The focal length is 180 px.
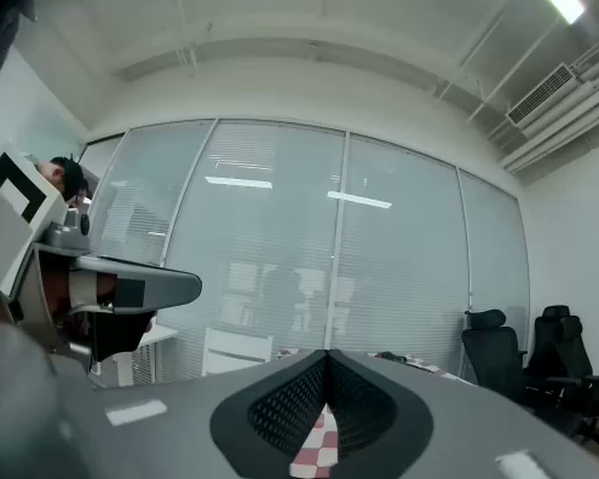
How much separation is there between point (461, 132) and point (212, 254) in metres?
2.711

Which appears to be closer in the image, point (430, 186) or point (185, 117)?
point (430, 186)

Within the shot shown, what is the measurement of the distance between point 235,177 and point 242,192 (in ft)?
0.471

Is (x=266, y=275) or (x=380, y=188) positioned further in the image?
(x=380, y=188)

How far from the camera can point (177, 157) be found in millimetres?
1305

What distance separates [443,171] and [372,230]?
989 millimetres

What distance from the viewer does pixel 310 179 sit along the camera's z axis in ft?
4.067

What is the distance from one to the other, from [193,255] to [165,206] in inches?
17.83

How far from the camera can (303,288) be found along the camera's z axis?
1039 millimetres

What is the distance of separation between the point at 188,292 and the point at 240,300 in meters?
0.949

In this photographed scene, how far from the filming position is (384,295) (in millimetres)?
1021

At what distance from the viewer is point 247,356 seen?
2.661 ft

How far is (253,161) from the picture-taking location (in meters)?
1.280

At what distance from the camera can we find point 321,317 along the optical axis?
39.01 inches

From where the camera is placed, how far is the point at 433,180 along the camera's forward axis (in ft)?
4.138

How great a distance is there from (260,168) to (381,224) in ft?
3.000

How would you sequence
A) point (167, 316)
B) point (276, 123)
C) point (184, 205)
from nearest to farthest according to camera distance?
point (167, 316), point (184, 205), point (276, 123)

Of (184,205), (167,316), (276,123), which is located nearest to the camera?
(167,316)

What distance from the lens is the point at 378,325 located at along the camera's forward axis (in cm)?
97.0

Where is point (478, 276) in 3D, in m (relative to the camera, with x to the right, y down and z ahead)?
(1.413, 0.262, 1.019)

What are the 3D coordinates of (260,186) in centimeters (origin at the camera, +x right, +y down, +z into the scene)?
(-26.1, -35.1, 122.1)

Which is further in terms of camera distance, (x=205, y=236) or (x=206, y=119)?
(x=206, y=119)

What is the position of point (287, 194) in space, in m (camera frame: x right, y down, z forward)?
(-0.082, -0.298, 1.207)
